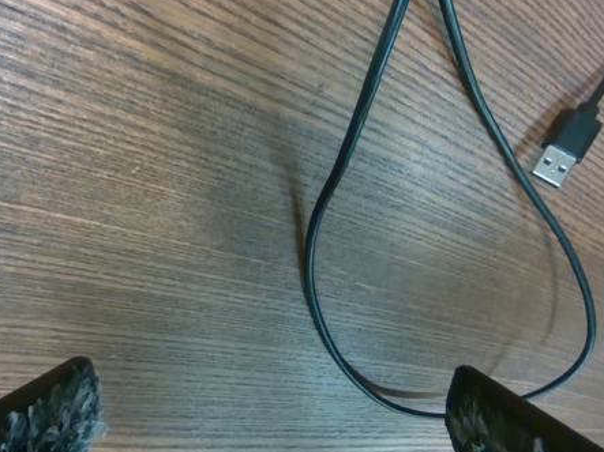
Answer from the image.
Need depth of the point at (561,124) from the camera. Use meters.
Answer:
0.178
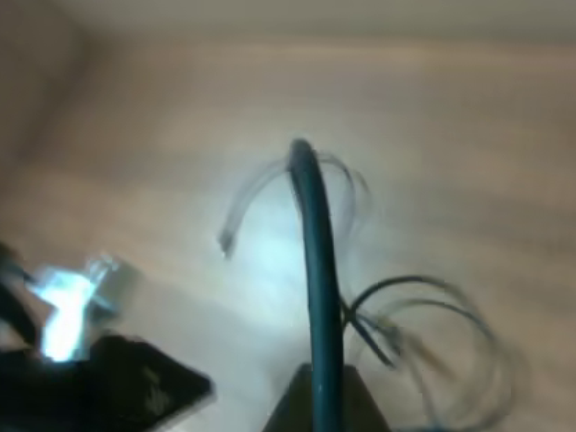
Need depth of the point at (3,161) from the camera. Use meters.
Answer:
0.824
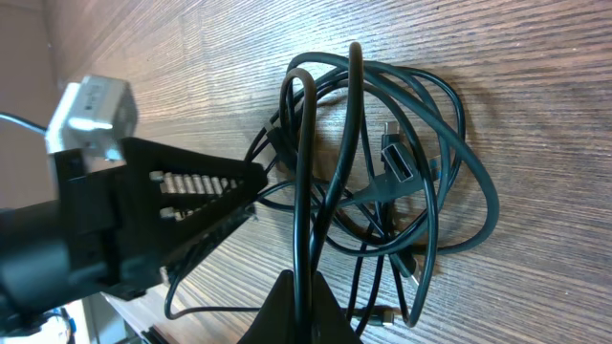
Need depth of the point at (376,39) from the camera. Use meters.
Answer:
0.176
